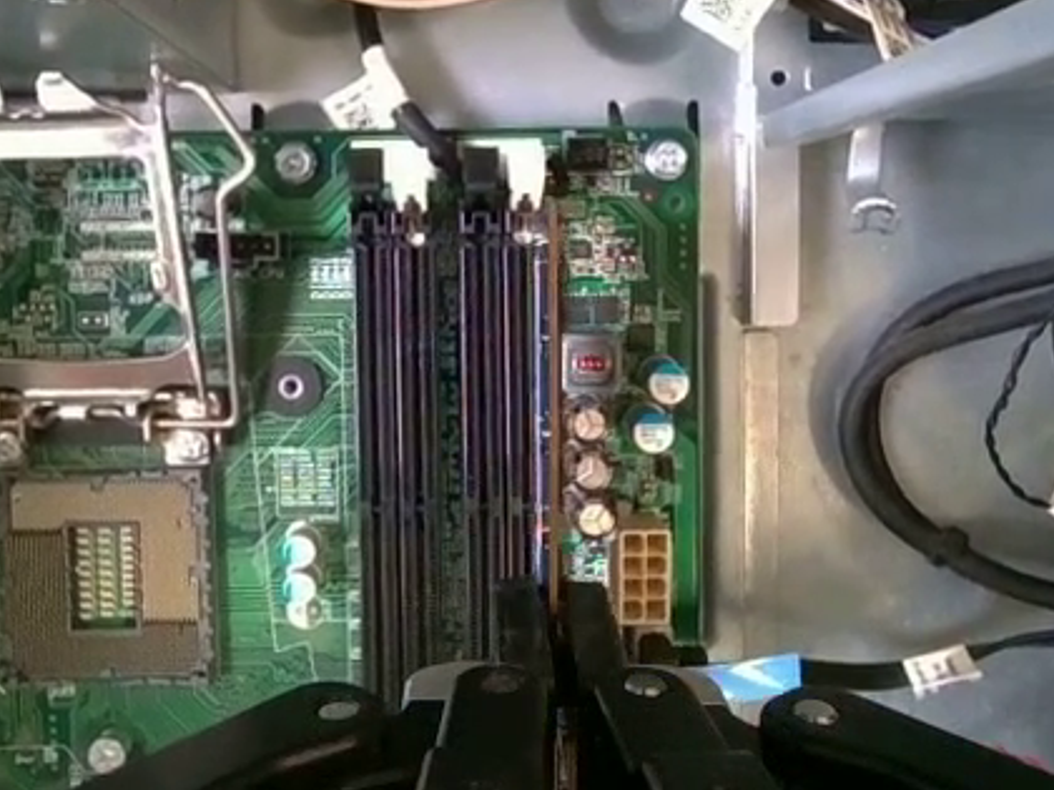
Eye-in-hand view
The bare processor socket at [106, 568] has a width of 40 mm.
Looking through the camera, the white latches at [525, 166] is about 176 mm away.
